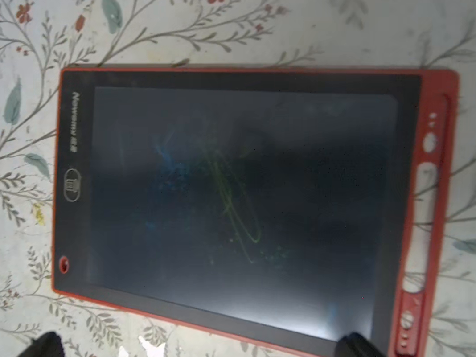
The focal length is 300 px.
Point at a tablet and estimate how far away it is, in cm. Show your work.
Location: (243, 220)
Opposite edges: (54, 186), (442, 225)
Span in pixels = √((442 - 54)² + (225 - 186)²) = 390 px
Physical span ≈ 22.6 cm
Distance = focal length · physical span / span in pixels = 300 · 22.6 / 390 = 17.4 cm
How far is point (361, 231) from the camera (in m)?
0.15
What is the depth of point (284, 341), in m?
0.17
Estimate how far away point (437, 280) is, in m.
0.15
